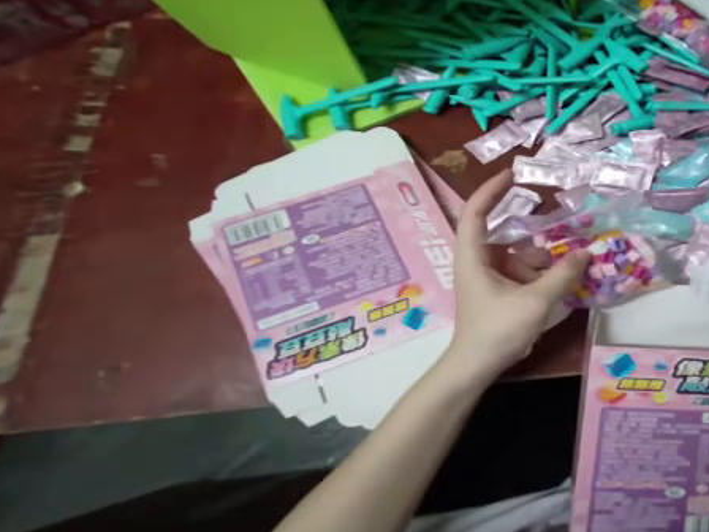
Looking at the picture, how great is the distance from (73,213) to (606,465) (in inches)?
19.63

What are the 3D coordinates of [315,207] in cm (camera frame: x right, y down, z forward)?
(-2.8, -6.1, 45.1)

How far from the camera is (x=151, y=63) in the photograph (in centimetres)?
58.9

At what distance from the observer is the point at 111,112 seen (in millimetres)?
579

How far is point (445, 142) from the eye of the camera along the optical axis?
17.61 inches

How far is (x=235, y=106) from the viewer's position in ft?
1.764

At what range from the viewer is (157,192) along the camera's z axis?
537 millimetres

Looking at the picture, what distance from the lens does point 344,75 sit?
461 mm

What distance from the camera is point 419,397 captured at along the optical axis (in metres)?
0.289

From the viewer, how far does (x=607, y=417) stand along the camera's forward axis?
313mm

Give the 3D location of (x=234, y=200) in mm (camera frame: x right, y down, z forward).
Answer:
(-88, -73, 489)

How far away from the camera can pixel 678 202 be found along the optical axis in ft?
1.091

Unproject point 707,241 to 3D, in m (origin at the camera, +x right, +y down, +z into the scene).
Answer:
(0.255, -0.017, 0.322)
